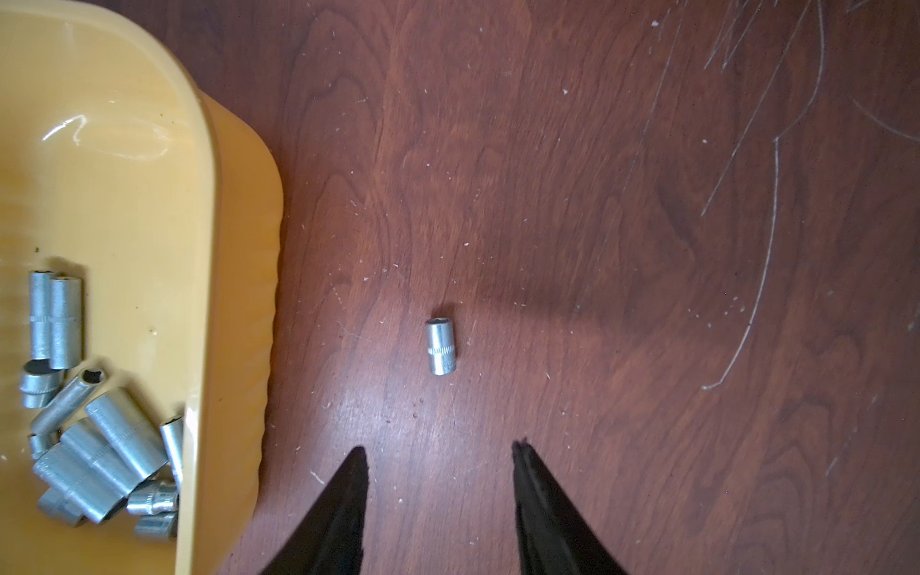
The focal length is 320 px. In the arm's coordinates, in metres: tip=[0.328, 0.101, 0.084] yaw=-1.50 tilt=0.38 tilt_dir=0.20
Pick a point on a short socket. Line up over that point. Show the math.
Short socket: at (439, 328)
Spot straight below the gripper: (456, 375)
Error right in the image ≈ -0.008 m
Error up in the image ≈ 0.026 m
Image right, in the arm's axes = (cos(yaw), sin(yaw)) = (cos(-1.50), sin(-1.50)) = (0.071, -0.997)
Image up, in the arm's axes = (-sin(yaw), cos(yaw)) = (0.997, 0.071)
Move = error right * image right + error up * image up = -0.008 * (0.071, -0.997) + 0.026 * (0.997, 0.071) = (0.025, 0.010) m
Target = tip + move = (0.328, 0.101) + (0.025, 0.010) = (0.353, 0.111) m
Length of the move = sqrt(0.025^2 + 0.010^2) = 0.027 m
Already lined up (within 0.02 m)? 0.027 >= 0.02, so no
